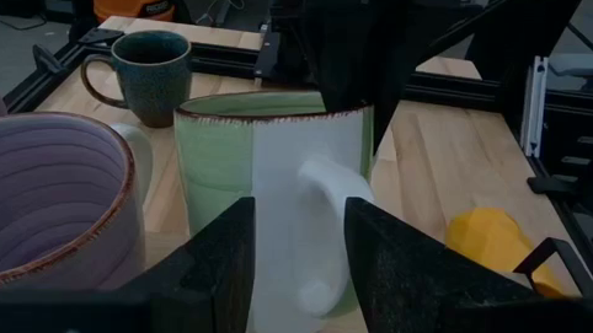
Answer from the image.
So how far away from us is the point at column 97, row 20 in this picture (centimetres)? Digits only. 313.7
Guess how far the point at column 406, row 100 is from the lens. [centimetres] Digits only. 73.6
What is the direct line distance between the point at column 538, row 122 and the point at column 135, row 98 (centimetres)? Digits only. 61.9
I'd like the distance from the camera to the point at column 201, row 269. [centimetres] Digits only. 6.6
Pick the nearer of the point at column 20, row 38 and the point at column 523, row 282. point at column 523, row 282
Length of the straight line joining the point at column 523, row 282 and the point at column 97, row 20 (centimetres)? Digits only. 362.1
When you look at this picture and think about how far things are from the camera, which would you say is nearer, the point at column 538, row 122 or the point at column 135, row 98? point at column 135, row 98
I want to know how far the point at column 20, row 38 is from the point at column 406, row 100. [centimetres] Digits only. 315.8
